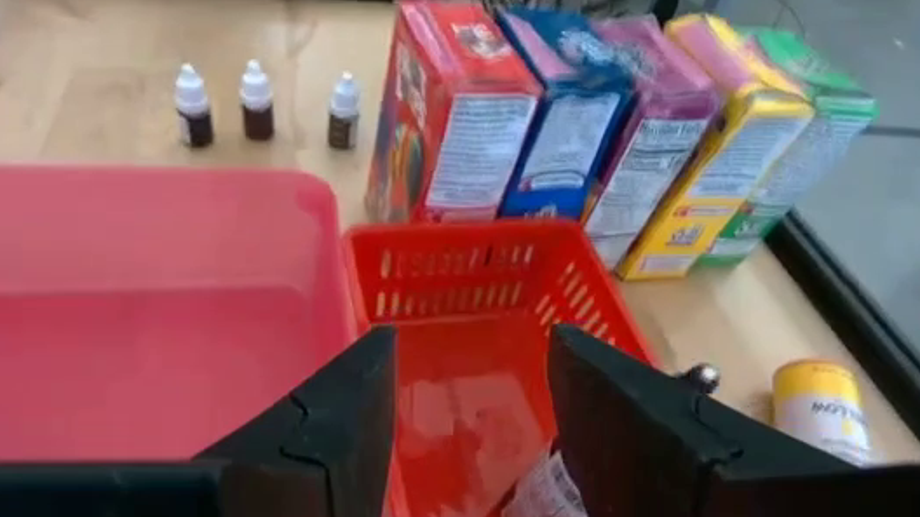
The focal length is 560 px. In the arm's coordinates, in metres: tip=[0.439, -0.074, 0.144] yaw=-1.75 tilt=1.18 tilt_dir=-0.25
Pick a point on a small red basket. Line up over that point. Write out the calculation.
Small red basket: pixel (469, 310)
Where the gripper would land: (408, 511)
Error right in the image: about 0.036 m
Error up in the image: about 0.121 m
Image right, in the arm's axes = (cos(yaw), sin(yaw)) = (cos(-1.75), sin(-1.75)) = (-0.178, -0.984)
Image up, in the arm's axes = (-sin(yaw), cos(yaw)) = (0.984, -0.178)
Move = error right * image right + error up * image up = 0.036 * (-0.178, -0.984) + 0.121 * (0.984, -0.178) = (0.113, -0.057) m
Goal = tip + move = (0.439, -0.074) + (0.113, -0.057) = (0.552, -0.131) m
Distance to move = sqrt(0.113^2 + (-0.057)^2) = 0.127 m
Lined up to begin with (within 0.02 m)? 0.127 >= 0.02, so no
